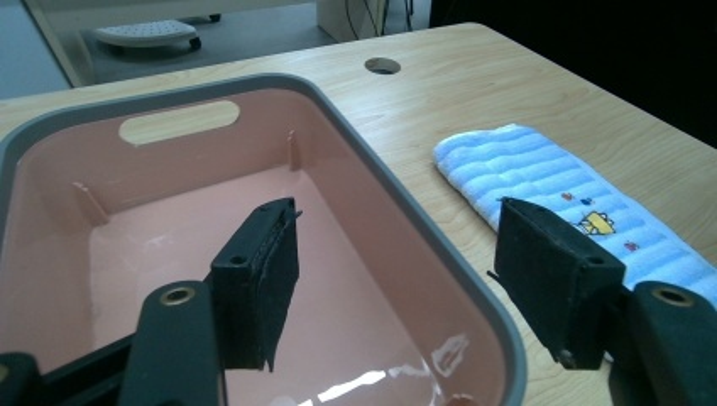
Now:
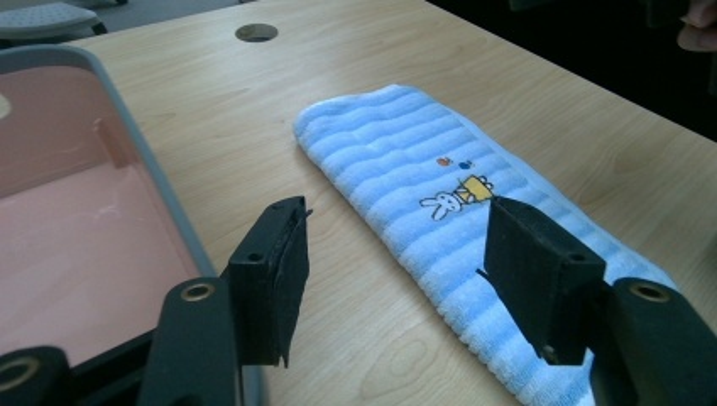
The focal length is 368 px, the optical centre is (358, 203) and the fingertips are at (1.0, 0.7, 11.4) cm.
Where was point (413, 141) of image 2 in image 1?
[539, 175]
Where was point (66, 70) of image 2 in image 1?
[286, 92]
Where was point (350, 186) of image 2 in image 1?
[491, 208]
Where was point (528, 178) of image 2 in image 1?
[644, 219]
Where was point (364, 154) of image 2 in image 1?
[500, 183]
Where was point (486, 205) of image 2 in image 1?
[608, 238]
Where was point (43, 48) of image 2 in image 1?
[276, 75]
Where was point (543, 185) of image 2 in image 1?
[659, 226]
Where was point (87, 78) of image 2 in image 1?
[300, 100]
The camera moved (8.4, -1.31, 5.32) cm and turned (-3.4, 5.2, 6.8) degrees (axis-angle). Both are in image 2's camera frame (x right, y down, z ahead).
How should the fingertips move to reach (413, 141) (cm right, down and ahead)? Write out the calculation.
Same point in image 1: (539, 175)
Lens distortion: small
Corrected for the turn = (539, 175) rotated by (3.4, -5.2, -6.8) degrees = (495, 136)
Disparity in x = 495 - 413 = 82 px
Pixels from centre = 495 - 358 = 137 px
Depth = (focal length · move right - pixels from centre · move ahead) / disparity = (368 · 8.4 - 137 · 5.32) / 82 = (3091.2 - 728.84) / 82 = 2362.36 / 82 = 28.8 cm
Right of the camera = (x - centre x) · depth / focal length = (413 - 358) · 28.8 / 368 = 4.3 cm
Down from the camera = (y - centre y) · depth / focal length = (141 - 203) · 28.8 / 368 = -4.9 cm
Offset = (right, down, depth) - fingertips = (4.3, -4.9, 28.8) - (1.0, 0.7, 11.4) = (3.3, -5.6, 17.4) cm
Between the fingers? no
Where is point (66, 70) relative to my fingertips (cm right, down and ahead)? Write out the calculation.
Same point in image 1: (286, 92)
Lens distortion: small
Corrected for the turn = (286, 92) rotated by (3.4, -5.2, -6.8) degrees = (234, 77)
Disparity in x = 234 - 66 = 168 px
Pixels from centre = 234 - 358 = -124 px
Depth = (focal length · move right - pixels from centre · move ahead) / disparity = (368 · 8.4 - (-124) · 5.32) / 168 = (3091.2 - (-659.68)) / 168 = 3750.88 / 168 = 22.3 cm
Right of the camera ≈ -17.9 cm
Down from the camera ≈ -8.2 cm
Offset = (right, down, depth) - fingertips = (-17.9, -8.2, 22.3) - (1.0, 0.7, 11.4) = (-18.9, -8.9, 10.9) cm
Between the fingers? no
